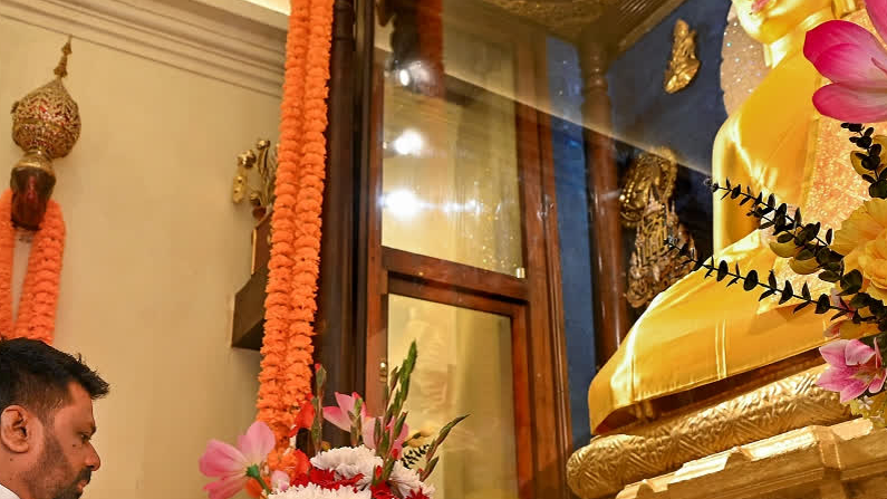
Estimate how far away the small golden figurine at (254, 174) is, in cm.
430.5
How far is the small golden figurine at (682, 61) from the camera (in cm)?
343.4
